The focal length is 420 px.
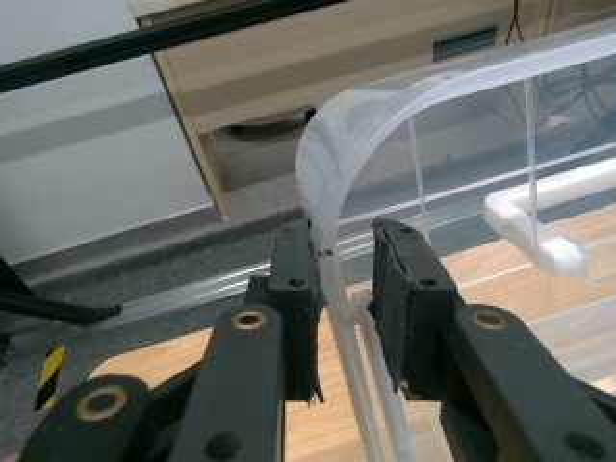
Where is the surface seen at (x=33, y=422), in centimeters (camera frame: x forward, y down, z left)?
(100.3, 46.8, 67.1)

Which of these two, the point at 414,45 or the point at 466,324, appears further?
the point at 414,45

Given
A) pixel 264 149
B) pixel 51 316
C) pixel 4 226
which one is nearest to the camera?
pixel 51 316

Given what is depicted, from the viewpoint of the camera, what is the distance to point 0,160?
3.708 feet

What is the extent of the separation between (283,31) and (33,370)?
3.795 ft

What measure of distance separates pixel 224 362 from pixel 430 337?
0.04m

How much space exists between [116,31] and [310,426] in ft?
3.53

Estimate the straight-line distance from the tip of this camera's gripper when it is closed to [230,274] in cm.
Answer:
118.6

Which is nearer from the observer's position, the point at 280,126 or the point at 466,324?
the point at 466,324

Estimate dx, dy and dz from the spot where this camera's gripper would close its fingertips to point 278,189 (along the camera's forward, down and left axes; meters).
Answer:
(1.424, -0.159, 0.118)

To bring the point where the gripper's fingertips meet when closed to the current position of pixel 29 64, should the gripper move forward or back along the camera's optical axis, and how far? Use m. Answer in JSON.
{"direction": "forward", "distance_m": 0.634}

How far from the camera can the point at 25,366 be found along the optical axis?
3.689 feet

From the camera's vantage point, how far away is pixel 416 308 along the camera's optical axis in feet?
0.26

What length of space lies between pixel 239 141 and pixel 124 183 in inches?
26.41

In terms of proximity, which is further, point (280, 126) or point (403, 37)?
point (280, 126)

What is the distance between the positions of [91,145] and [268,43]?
57.9cm

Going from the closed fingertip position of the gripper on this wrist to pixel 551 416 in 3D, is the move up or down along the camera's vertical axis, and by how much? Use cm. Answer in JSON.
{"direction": "down", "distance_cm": 1.6}

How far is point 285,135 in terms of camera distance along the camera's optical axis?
1809 mm

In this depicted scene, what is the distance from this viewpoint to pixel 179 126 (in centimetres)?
121.8

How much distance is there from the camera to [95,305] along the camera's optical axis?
126.3 centimetres

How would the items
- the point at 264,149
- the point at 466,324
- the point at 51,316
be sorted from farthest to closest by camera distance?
the point at 264,149, the point at 51,316, the point at 466,324

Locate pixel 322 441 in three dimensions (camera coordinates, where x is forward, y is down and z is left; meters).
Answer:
(0.302, 0.153, -0.010)

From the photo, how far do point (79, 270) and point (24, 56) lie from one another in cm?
68.3

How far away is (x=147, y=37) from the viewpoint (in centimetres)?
76.7

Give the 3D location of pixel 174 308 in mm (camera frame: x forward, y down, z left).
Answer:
(1201, 225, 387)

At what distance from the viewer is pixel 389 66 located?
4.301 feet

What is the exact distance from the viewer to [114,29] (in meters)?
1.02
